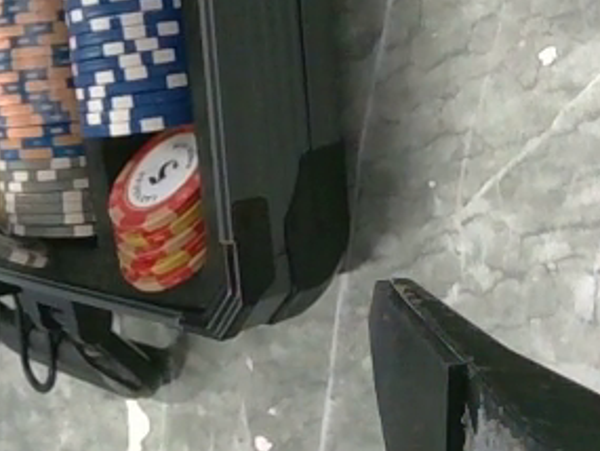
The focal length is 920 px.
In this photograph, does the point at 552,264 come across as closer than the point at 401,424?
No

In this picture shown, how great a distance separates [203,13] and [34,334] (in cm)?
21.0

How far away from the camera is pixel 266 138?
234 millimetres

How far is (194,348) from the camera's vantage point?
13.42 inches

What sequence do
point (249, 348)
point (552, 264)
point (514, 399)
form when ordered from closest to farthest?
point (514, 399) → point (552, 264) → point (249, 348)

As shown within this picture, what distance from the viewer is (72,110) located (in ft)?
0.88

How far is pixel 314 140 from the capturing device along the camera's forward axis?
24.7 cm

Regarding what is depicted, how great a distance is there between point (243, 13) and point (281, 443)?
0.15 meters

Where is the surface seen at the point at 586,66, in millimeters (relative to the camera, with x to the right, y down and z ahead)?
(64, -36, 210)

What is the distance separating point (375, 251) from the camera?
267 mm

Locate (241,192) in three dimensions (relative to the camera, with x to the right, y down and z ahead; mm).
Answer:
(-15, -8, 229)

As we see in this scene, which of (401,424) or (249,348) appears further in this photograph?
(249,348)

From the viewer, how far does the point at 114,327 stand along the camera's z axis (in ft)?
1.14

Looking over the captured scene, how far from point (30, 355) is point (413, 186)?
0.691 feet

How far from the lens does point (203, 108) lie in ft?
0.75

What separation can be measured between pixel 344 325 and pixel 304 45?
8.8 cm

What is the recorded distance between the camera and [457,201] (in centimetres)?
24.3

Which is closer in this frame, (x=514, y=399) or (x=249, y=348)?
(x=514, y=399)

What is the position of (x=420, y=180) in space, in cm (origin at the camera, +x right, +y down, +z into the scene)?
(3.2, -1.2, 25.0)

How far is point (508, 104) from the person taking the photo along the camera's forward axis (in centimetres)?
22.6

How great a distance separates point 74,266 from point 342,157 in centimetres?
9.6

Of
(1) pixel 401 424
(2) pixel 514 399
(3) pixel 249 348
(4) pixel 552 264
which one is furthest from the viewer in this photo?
(3) pixel 249 348

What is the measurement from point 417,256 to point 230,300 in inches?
2.19
